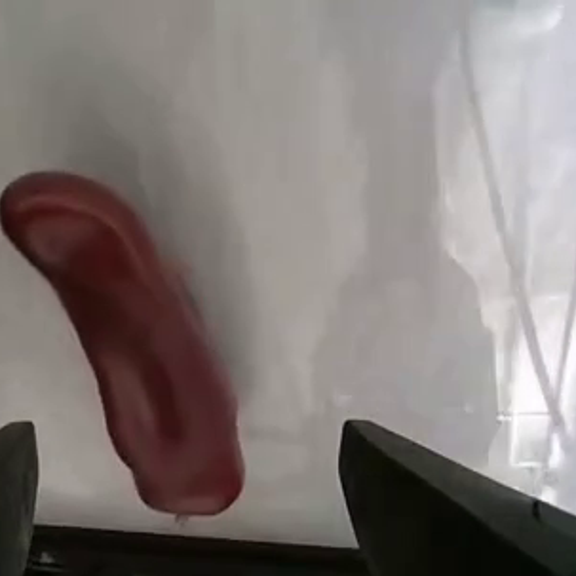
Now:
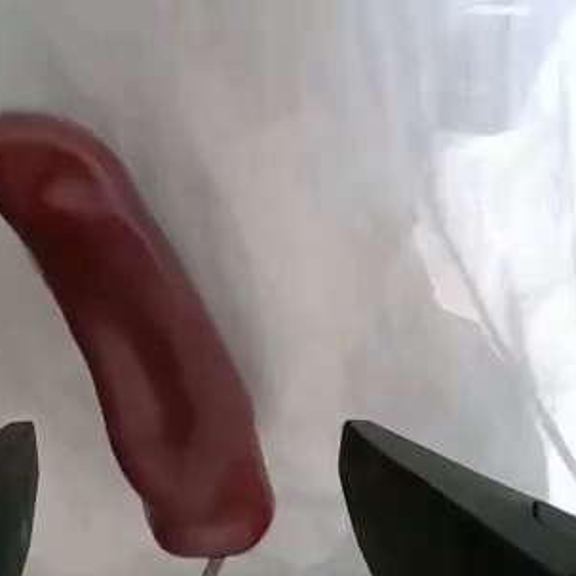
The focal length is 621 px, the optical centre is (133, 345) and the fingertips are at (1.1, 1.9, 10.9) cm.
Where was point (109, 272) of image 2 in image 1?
[120, 317]
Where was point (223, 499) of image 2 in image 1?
[199, 479]
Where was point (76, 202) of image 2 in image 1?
[97, 260]
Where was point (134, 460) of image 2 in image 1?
[126, 447]
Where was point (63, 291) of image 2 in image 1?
[82, 327]
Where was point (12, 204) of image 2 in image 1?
[39, 249]
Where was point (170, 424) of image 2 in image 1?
[160, 426]
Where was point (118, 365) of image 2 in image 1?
[121, 382]
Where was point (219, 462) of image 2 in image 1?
[200, 455]
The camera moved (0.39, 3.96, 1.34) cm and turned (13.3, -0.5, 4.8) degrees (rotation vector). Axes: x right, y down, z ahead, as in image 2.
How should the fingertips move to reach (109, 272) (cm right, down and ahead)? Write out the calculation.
In image 1: (120, 317)
Lens distortion: small
With the camera's turn undone = (120, 317) rotated by (-13.3, 0.5, -4.8) degrees = (129, 463)
Parallax in y = 463 - 272 = 191 px
Pixels from centre = 463 - 345 = 118 px
Depth = (focal length * move down - pixels from centre * move ahead) / parallax = (621 * 3.96 - 118 * 1.34) / 191 = (2459.16 - 158.12) / 191 = 2301.04 / 191 = 12.0 cm
Right of the camera = (x - centre x) * depth / focal length = (109 - 133) * 12.0 / 621 = -0.5 cm
Down from the camera = (y - centre y) * depth / focal length = (272 - 345) * 12.0 / 621 = -1.4 cm
From the fingertips = (right, down, depth) - fingertips = (-0.5, -1.4, 12.0) - (1.1, 1.9, 10.9) = (-1.6, -3.3, 1.1) cm
Between the fingers? no
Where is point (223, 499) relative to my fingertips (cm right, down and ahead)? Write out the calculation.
In image 1: (199, 479)
Lens distortion: small
With the camera's turn undone = (199, 479) rotated by (-13.3, 0.5, -4.8) degrees = (228, 634)
Parallax in y = 634 - 499 = 135 px
Pixels from centre = 634 - 345 = 289 px
Depth = (focal length * move down - pixels from centre * move ahead) / parallax = (621 * 3.96 - 289 * 1.34) / 135 = (2459.16 - 387.26) / 135 = 2071.9 / 135 = 15.3 cm
Right of the camera = (x - centre x) * depth / focal length = (223 - 133) * 15.3 / 621 = 2.2 cm
Down from the camera = (y - centre y) * depth / focal length = (499 - 345) * 15.3 / 621 = 3.8 cm
From the fingertips = (right, down, depth) - fingertips = (2.2, 3.8, 15.3) - (1.1, 1.9, 10.9) = (1.1, 1.9, 4.4) cm
Between the fingers? no
